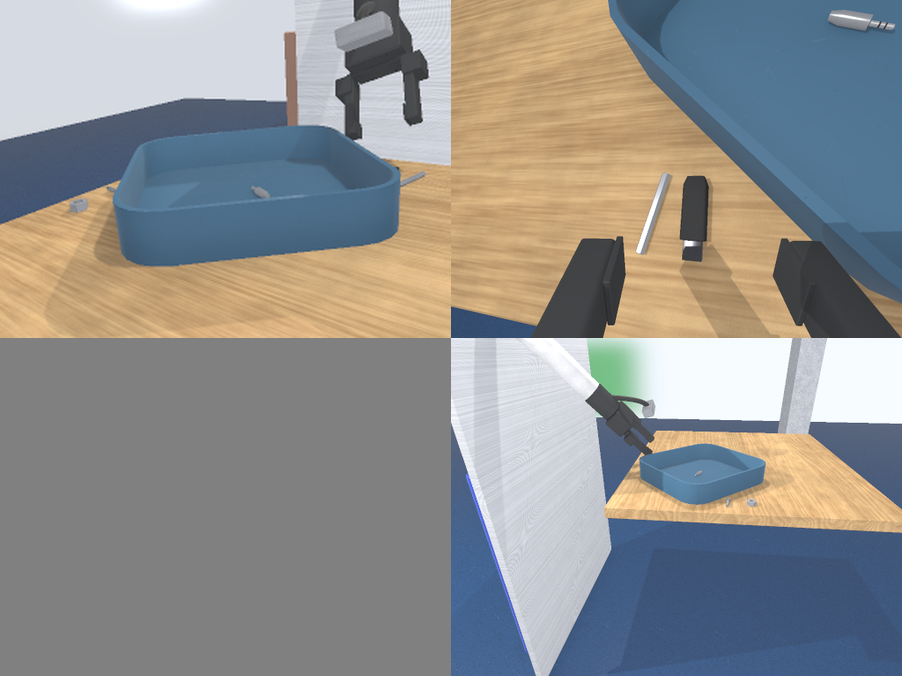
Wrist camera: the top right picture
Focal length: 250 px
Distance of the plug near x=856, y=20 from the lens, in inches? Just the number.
6.4
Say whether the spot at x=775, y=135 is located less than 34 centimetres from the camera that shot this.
yes
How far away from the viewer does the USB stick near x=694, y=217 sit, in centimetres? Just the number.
15.7
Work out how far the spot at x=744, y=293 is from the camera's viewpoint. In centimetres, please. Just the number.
14.5
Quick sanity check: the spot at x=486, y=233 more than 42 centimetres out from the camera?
no
